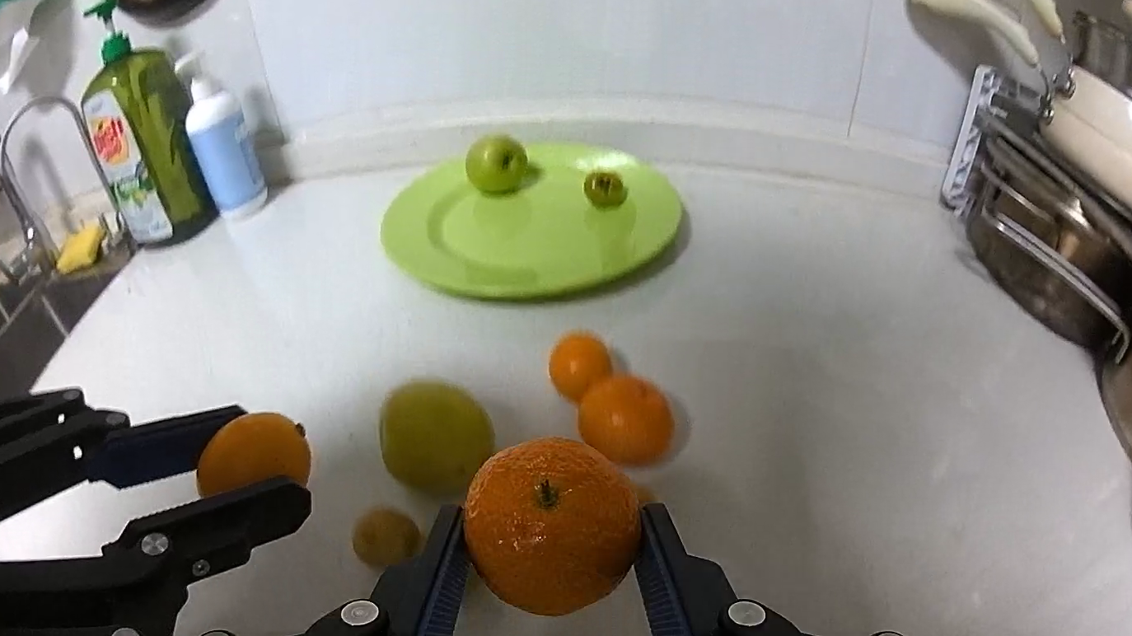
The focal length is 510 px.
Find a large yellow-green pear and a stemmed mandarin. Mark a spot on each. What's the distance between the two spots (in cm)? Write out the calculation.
Large yellow-green pear: pixel (432, 432), depth ≈ 19.7 cm
Stemmed mandarin: pixel (551, 535), depth ≈ 9.6 cm
Difference in the image plane ≈ 4.8 cm
Depth difference = 19.7 - 9.6 = 10.1 cm
Total distance = sqrt(difference in the image plane^2 + depth difference^2) = sqrt(4.8^2 + 10.1^2) = 11.2 cm
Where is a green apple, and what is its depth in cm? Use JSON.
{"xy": [495, 162], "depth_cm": 37.1}
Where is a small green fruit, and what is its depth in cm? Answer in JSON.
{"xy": [605, 189], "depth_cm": 36.1}
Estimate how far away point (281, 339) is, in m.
0.307
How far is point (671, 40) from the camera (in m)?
0.365
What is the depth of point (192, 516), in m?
0.094
